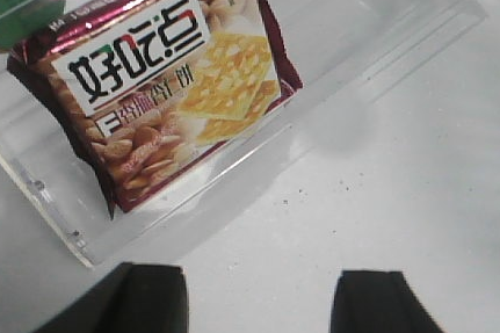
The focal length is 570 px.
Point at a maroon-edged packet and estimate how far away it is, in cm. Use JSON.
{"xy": [167, 67], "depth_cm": 30.2}
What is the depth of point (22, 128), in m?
0.399
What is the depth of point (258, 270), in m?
0.344
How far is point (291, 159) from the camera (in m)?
0.379
